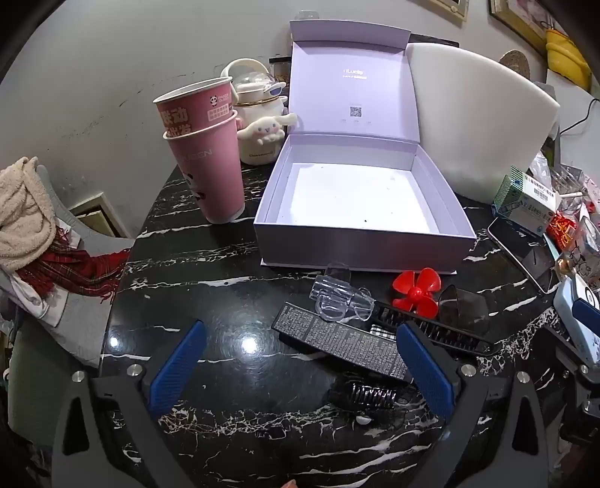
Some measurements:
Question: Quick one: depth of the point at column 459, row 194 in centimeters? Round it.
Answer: Approximately 32 cm.

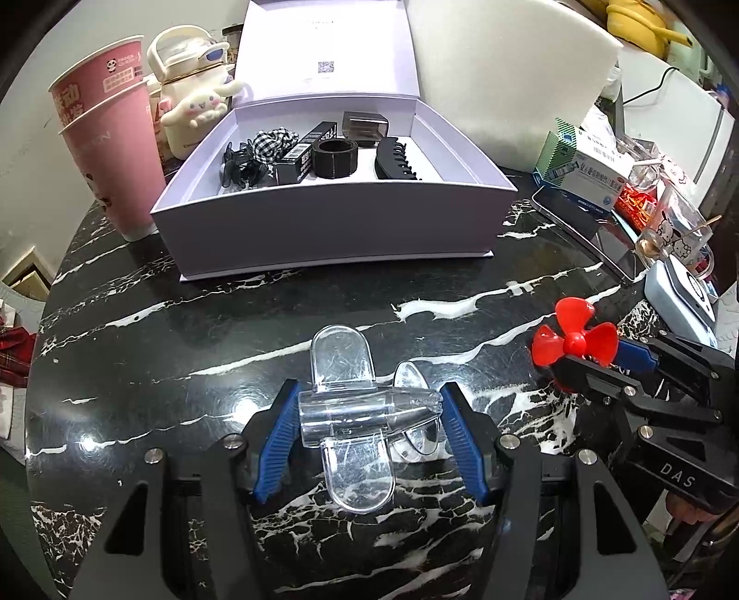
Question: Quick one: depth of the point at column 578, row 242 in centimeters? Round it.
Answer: Approximately 22 cm.

